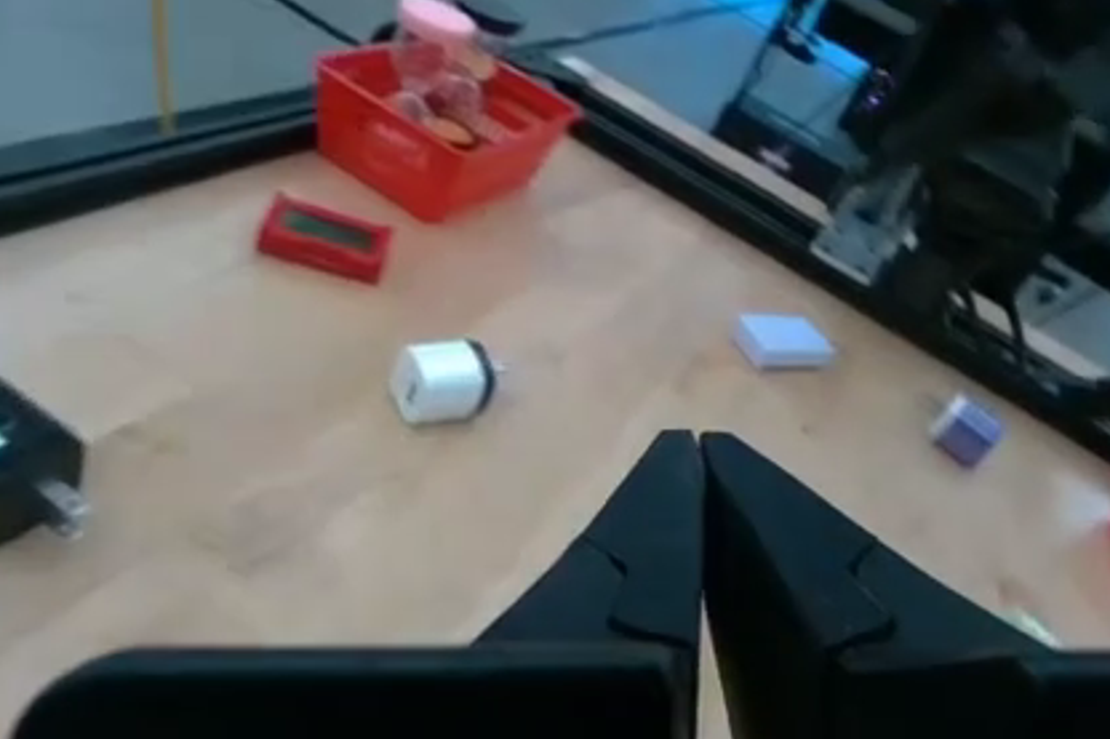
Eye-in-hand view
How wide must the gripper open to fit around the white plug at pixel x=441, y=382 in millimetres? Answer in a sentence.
I'd estimate 44mm.
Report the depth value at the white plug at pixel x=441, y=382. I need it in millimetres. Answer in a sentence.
It's about 358mm away.
